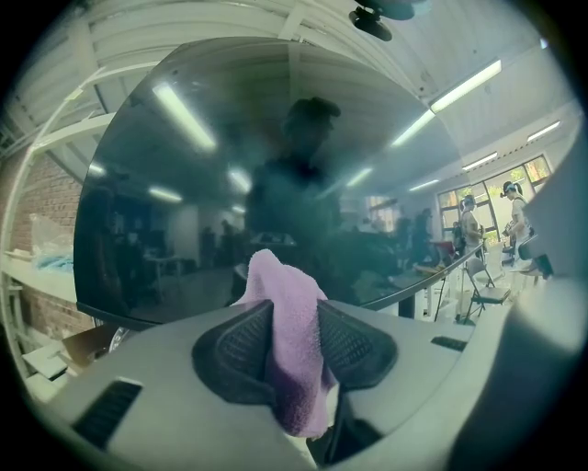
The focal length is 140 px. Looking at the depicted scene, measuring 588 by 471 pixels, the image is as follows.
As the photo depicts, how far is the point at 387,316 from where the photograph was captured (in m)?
0.065

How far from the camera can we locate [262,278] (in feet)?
0.366

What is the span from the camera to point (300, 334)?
0.330ft

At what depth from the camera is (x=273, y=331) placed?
0.103m

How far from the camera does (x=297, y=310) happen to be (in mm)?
104

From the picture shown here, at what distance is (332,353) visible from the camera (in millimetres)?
86

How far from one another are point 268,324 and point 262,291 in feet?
0.093

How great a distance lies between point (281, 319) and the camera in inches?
4.08

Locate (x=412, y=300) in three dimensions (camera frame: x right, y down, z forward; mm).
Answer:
(343, 190, 300)

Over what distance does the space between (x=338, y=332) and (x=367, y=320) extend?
25mm

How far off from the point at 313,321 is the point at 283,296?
0.109ft

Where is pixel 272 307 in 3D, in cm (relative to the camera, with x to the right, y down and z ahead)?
(-1.7, 6.1, 10.6)

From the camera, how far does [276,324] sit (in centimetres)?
10.4

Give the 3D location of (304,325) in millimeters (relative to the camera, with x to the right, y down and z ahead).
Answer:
(10, 75, 102)

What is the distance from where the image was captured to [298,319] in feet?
0.336
